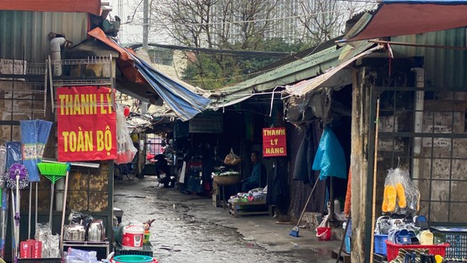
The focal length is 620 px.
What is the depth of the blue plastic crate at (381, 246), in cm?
846.9
